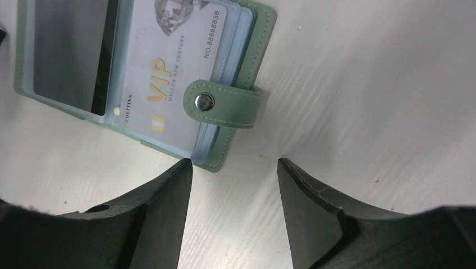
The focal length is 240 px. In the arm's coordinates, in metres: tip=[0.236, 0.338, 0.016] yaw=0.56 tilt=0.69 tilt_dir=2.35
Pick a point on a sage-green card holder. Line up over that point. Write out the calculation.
Sage-green card holder: at (219, 105)
Spot straight below the gripper: (236, 158)
Offset right in the picture ≈ -0.004 m
Offset up in the picture ≈ 0.037 m
Picture right, in the arm's axes = (cos(yaw), sin(yaw)) = (cos(0.56), sin(0.56)) = (0.847, 0.531)
Picture up, in the arm's axes = (-sin(yaw), cos(yaw)) = (-0.531, 0.847)
Move = offset right × picture right + offset up × picture up = -0.004 × (0.847, 0.531) + 0.037 × (-0.531, 0.847) = (-0.023, 0.029) m
Goal = tip + move = (0.236, 0.338) + (-0.023, 0.029) = (0.213, 0.367) m
Distance to move = √((-0.023)² + 0.029²) = 0.037 m
Lined up before the move (within 0.02 m)? 0.037 ≥ 0.02, so no
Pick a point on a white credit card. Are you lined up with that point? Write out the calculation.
White credit card: at (175, 25)
Spot straight below the gripper: (236, 158)
Offset right in the picture ≈ -0.031 m
Offset up in the picture ≈ 0.080 m
Picture right, in the arm's axes = (cos(yaw), sin(yaw)) = (cos(0.56), sin(0.56)) = (0.847, 0.531)
Picture up, in the arm's axes = (-sin(yaw), cos(yaw)) = (-0.531, 0.847)
Move = offset right × picture right + offset up × picture up = -0.031 × (0.847, 0.531) + 0.080 × (-0.531, 0.847) = (-0.069, 0.051) m
Goal = tip + move = (0.236, 0.338) + (-0.069, 0.051) = (0.167, 0.389) m
Distance to move = √((-0.069)² + 0.051²) = 0.086 m
Lined up (within 0.02 m)? 0.086 ≥ 0.02, so no
